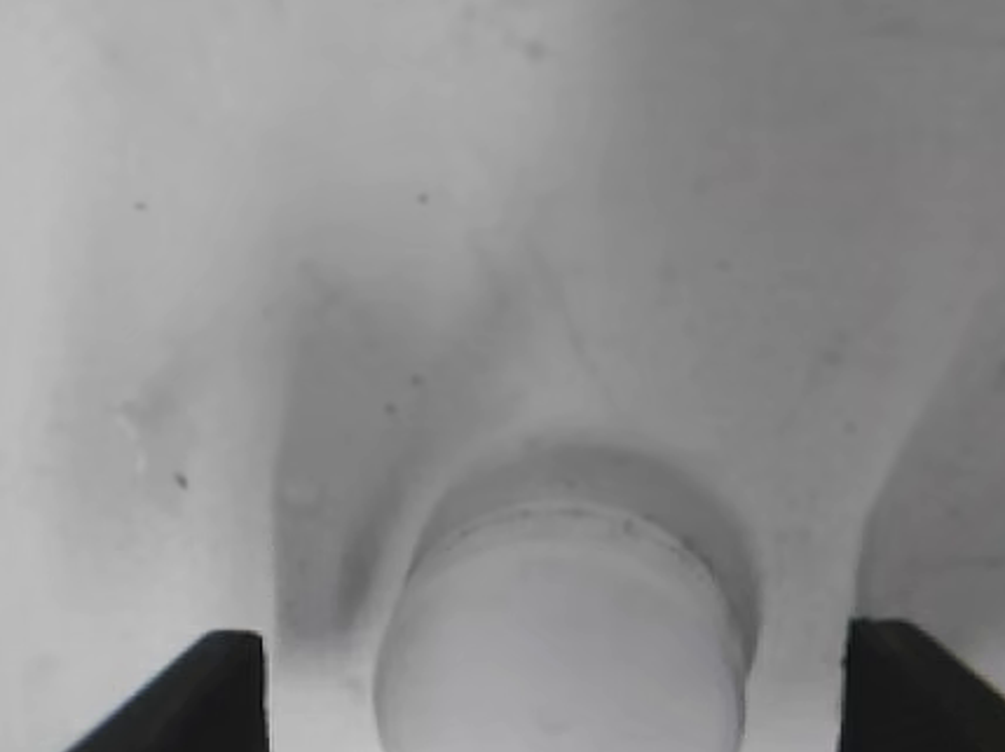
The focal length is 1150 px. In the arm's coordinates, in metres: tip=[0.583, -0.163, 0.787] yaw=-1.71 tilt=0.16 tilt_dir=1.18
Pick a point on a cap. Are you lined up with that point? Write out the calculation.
Cap: pixel (558, 689)
Spot straight below the gripper: (556, 711)
Offset right in the picture ≈ 0.001 m
Offset up in the picture ≈ 0.005 m
Picture right, in the arm's axes = (cos(yaw), sin(yaw)) = (cos(-1.71), sin(-1.71)) = (-0.139, -0.990)
Picture up, in the arm's axes = (-sin(yaw), cos(yaw)) = (0.990, -0.139)
Move = offset right × picture right + offset up × picture up = 0.001 × (-0.139, -0.990) + 0.005 × (0.990, -0.139) = (0.005, -0.002) m
New position = tip + move = (0.583, -0.163) + (0.005, -0.002) = (0.588, -0.165) m
Length of the move = √(0.005² + (-0.002)²) = 0.005 m
Lined up (within 0.02 m)? 0.005 < 0.02, so yes
